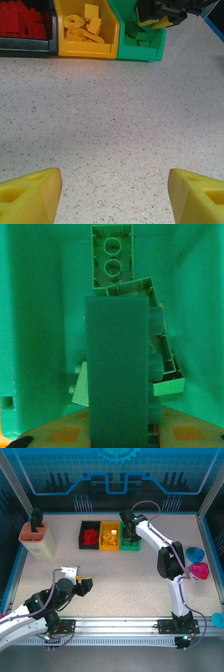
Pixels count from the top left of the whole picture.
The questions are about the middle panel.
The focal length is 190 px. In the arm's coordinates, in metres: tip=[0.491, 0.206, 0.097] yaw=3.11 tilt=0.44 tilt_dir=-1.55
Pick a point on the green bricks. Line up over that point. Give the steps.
Green bricks: at (112, 263)
Going straight down, the gripper lands at: (125, 415)
Offset right in the picture ≈ -0.010 m
Offset up in the picture ≈ 0.096 m
Picture right, in the arm's axes = (cos(yaw), sin(yaw)) = (cos(3.11), sin(3.11)) = (-1.000, 0.032)
Picture up, in the arm's axes = (-sin(yaw), cos(yaw)) = (-0.032, -1.000)
Move = offset right × picture right + offset up × picture up = -0.010 × (-1.000, 0.032) + 0.096 × (-0.032, -1.000) = (0.007, -0.096) m
Goal = tip + move = (0.491, 0.206) + (0.007, -0.096) = (0.498, 0.110) m
Distance to move = √(0.007² + (-0.096)²) = 0.096 m
Already lined up (within 0.02 m)? 0.096 ≥ 0.02, so no
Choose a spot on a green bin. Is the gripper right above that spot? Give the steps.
Green bin: at (28, 322)
Going straight down, the gripper lands at: (125, 415)
Offset right in the picture ≈ -0.054 m
Offset up in the picture ≈ 0.047 m
Picture right, in the arm's axes = (cos(yaw), sin(yaw)) = (cos(3.11), sin(3.11)) = (-1.000, 0.032)
Picture up, in the arm's axes = (-sin(yaw), cos(yaw)) = (-0.032, -1.000)
Move = offset right × picture right + offset up × picture up = -0.054 × (-1.000, 0.032) + 0.047 × (-0.032, -1.000) = (0.052, -0.049) m
Goal = tip + move = (0.491, 0.206) + (0.052, -0.049) = (0.543, 0.157) m
Distance to move = √(0.052² + (-0.049)²) = 0.071 m
Lined up (within 0.02 m)? 0.071 ≥ 0.02, so no
